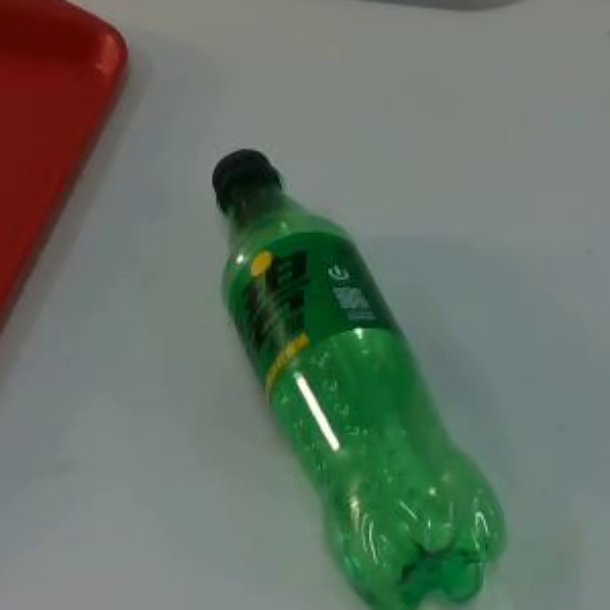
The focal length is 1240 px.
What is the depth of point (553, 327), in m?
0.554
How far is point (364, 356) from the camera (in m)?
0.463
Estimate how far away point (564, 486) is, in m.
0.495
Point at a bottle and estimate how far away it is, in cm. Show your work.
Location: (413, 513)
Endpoints: (274, 414), (409, 347)
Size in the image = sqrt((409 - 274)^2 + (414 - 347)^2) = 151 px
Actual size: about 5.8 cm
Depth = focal length * actual size / size in the image = 1240 * 5.8 / 151 = 47.6 cm
